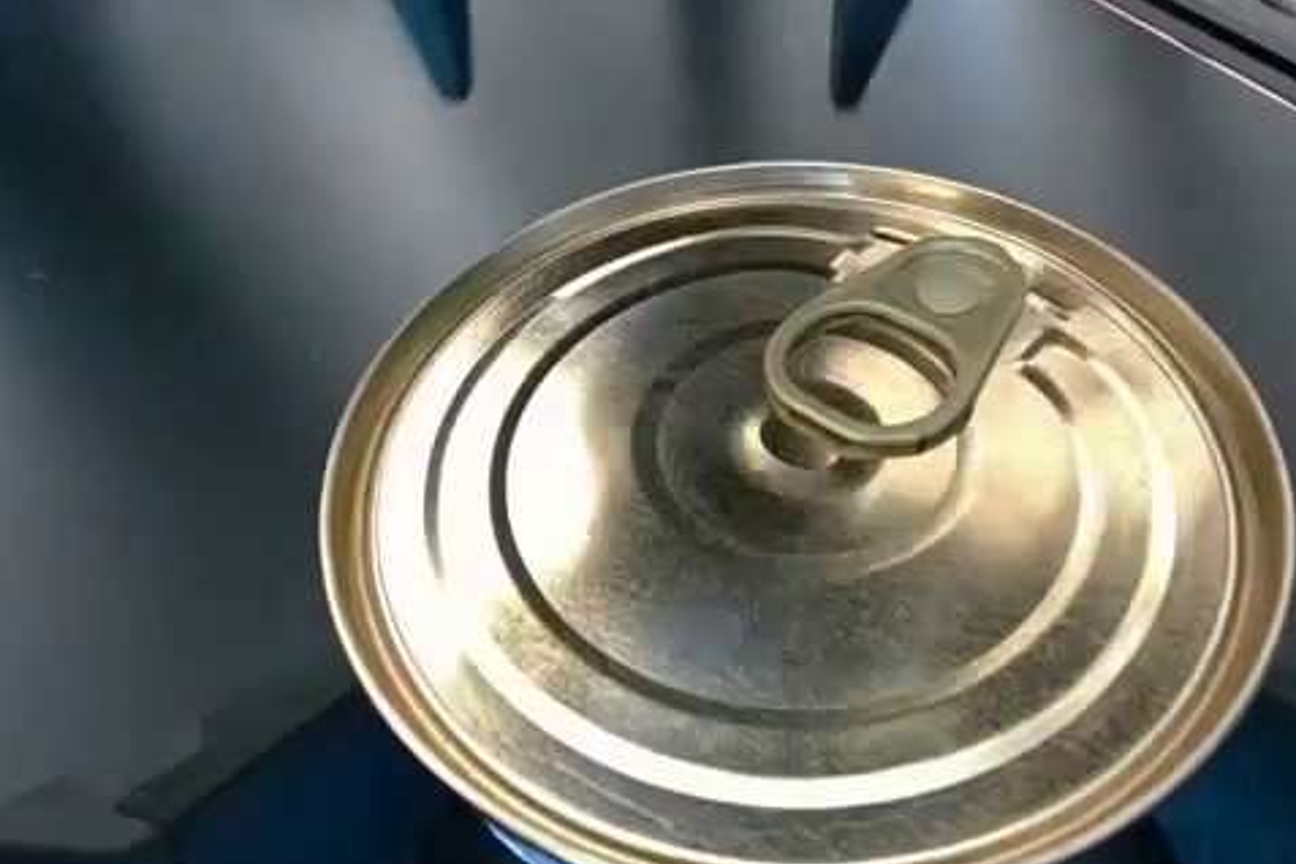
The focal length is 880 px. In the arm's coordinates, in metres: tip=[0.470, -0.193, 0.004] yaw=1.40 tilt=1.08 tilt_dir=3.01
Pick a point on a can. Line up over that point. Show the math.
Can: pixel (808, 498)
Spot straight below the gripper: (784, 644)
Error right in the image ≈ 0.002 m
Error up in the image ≈ -0.007 m (as if seen from straight overhead; perspective puts the point's pixel above the landing spot)
Image right, in the arm's axes = (cos(yaw), sin(yaw)) = (cos(1.40), sin(1.40)) = (0.170, 0.985)
Image up, in the arm's axes = (-sin(yaw), cos(yaw)) = (-0.985, 0.170)
Move = error right × image right + error up × image up = 0.002 × (0.170, 0.985) + (-0.007) × (-0.985, 0.170) = (0.007, 0.001) m
Goal = tip + move = (0.470, -0.193) + (0.007, 0.001) = (0.477, -0.192) m
Length of the move = √(0.007² + 0.001²) = 0.007 m
Lined up before the move (within 0.02 m)? 0.007 < 0.02, so yes
